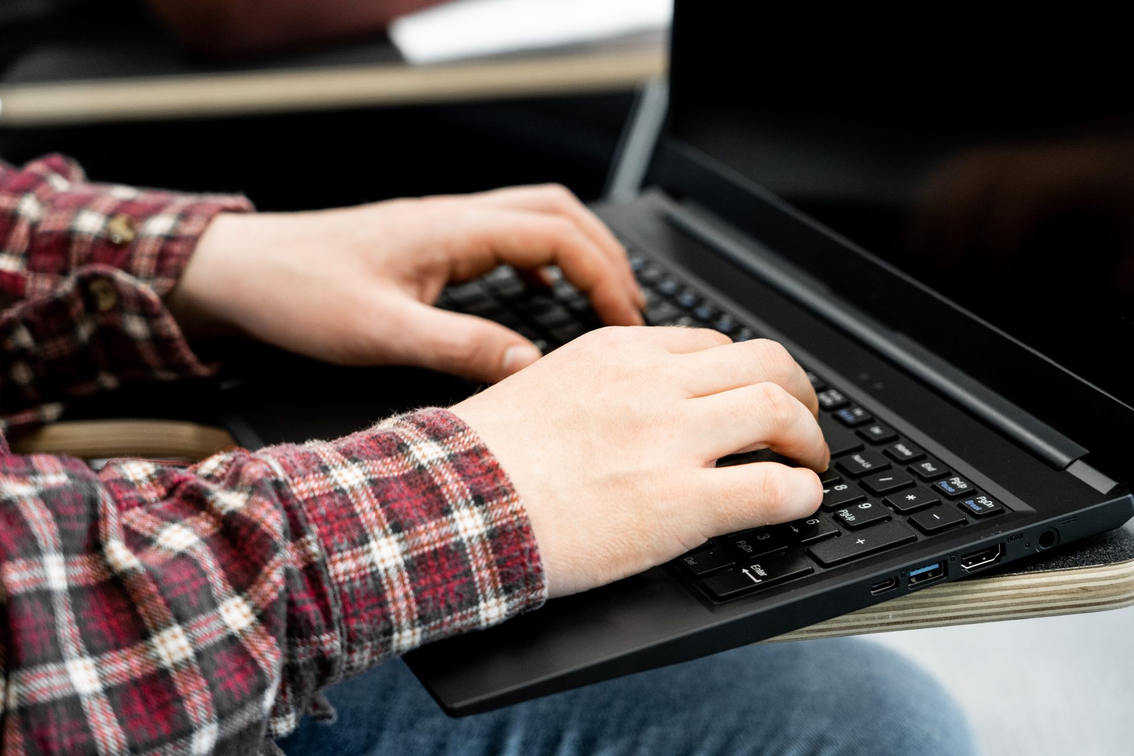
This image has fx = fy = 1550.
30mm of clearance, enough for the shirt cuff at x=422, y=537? No.
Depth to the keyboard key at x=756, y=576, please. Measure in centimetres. 47.8cm.
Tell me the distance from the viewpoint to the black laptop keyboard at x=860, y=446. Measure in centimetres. 54.0cm.
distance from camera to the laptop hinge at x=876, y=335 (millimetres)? 612mm.
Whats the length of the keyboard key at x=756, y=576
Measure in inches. 1.3in.
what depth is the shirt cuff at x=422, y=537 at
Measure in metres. 0.473m.
